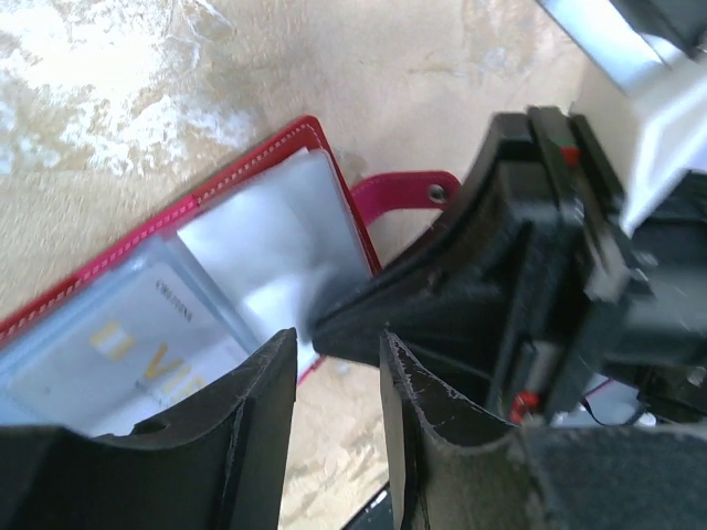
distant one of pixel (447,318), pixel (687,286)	pixel (447,318)
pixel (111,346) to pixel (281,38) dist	12.2 cm
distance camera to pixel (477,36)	22.8 cm
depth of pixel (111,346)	13.3 cm
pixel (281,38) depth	15.8 cm
